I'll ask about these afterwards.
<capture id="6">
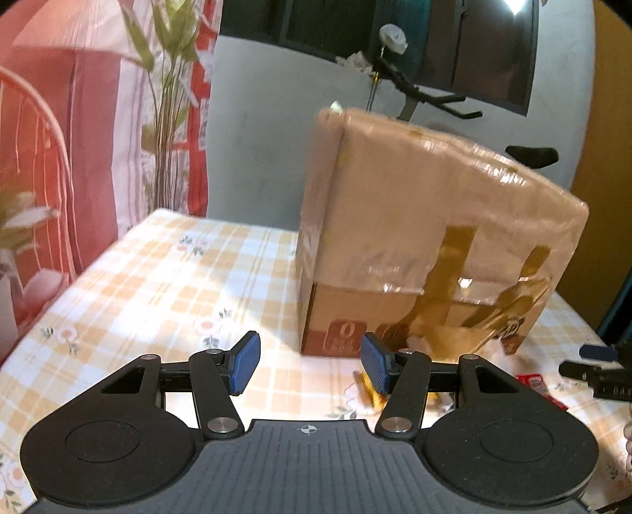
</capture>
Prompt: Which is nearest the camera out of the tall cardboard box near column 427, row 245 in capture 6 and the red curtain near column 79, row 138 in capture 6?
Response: the tall cardboard box

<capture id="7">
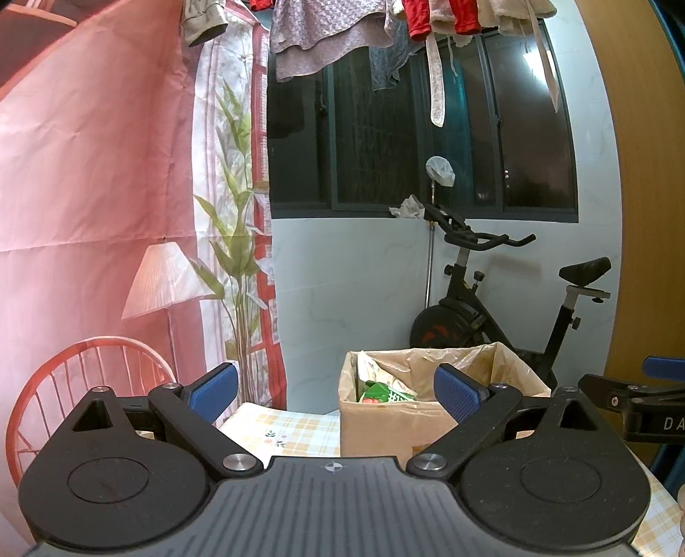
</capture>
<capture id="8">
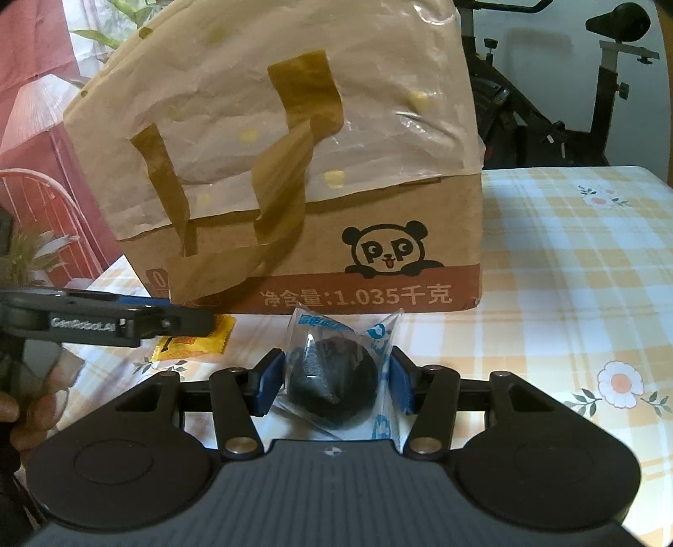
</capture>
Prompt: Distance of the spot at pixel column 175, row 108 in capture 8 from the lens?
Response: 14.4 cm

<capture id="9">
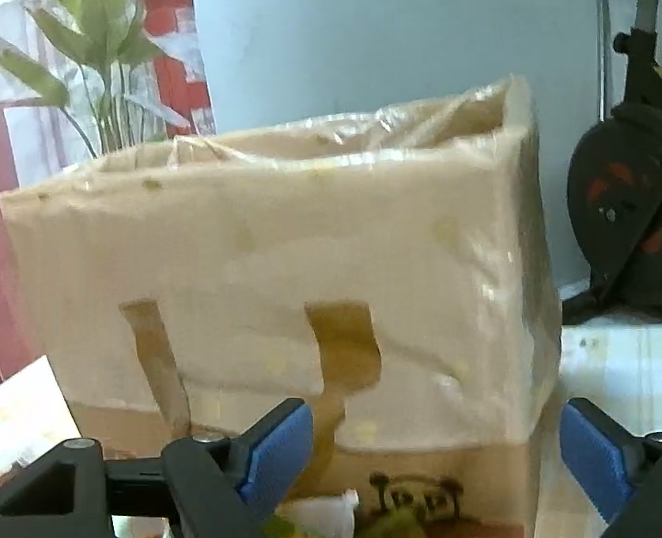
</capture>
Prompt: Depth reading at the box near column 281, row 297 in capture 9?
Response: 25.3 cm

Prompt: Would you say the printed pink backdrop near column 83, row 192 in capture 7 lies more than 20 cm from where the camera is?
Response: yes

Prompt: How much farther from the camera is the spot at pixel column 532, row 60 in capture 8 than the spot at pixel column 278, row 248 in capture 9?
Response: 62.9 cm

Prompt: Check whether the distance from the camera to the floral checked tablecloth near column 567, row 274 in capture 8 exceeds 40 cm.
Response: no

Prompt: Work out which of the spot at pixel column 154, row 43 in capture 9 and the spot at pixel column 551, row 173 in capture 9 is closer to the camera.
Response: the spot at pixel column 154, row 43 in capture 9

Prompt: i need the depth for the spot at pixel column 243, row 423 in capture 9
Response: 29.2 cm

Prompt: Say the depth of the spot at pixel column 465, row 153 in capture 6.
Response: 18.4 cm

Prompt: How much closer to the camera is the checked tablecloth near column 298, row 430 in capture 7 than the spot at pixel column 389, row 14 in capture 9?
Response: 65.3 cm

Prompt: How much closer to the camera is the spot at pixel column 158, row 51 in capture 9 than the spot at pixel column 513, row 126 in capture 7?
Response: 64.8 cm

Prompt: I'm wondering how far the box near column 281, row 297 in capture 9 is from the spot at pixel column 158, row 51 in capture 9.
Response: 75.3 cm

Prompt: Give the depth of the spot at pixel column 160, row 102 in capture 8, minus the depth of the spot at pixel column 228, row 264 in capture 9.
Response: -11.5 cm

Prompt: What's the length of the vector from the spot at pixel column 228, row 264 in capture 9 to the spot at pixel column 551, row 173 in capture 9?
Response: 150.1 cm

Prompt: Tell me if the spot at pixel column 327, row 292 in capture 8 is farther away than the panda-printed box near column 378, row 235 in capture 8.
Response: yes

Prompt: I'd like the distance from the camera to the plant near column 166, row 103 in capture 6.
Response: 49.8 cm

